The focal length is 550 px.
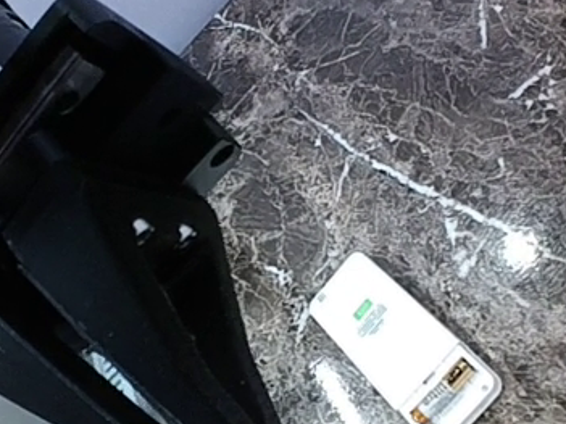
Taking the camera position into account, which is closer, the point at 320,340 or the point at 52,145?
the point at 52,145

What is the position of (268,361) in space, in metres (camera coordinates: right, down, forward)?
(-0.009, 0.109, 0.394)

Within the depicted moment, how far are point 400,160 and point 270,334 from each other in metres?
0.16

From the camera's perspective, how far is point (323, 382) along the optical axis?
359mm

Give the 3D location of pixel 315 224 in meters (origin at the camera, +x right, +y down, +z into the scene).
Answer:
(0.025, 0.010, 0.426)

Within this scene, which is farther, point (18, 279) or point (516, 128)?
point (516, 128)

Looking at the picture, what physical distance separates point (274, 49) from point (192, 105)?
45.3cm

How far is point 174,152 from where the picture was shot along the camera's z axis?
0.450 ft

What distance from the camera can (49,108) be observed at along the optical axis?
10.3cm

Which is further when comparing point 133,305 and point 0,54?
point 0,54

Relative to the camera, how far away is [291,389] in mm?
372

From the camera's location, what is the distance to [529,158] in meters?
0.34

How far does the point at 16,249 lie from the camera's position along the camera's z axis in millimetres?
95

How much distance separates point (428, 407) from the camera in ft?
0.98

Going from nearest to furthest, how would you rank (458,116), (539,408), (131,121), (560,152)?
(131,121), (539,408), (560,152), (458,116)

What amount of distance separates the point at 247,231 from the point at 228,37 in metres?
0.28

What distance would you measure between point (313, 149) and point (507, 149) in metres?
0.17

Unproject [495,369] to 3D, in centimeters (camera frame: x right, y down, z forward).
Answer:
(12.5, 8.8, 29.6)

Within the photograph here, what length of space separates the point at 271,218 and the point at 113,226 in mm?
360

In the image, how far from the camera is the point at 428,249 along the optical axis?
359 mm

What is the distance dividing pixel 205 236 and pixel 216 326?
2.3 cm

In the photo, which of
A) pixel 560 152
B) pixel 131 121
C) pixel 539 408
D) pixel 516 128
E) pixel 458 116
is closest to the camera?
pixel 131 121

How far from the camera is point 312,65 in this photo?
0.51 m
